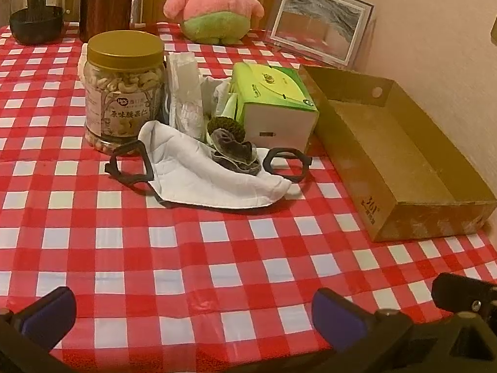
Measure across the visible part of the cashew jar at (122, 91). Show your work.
Real size ≈ 9.6 cm
Endpoints: (85, 93), (164, 89)
Apparent size = √((164 - 85)² + (93 - 89)²) = 79 px
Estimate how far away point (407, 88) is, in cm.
62.0
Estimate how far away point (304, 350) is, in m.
0.294
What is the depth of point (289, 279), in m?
0.349
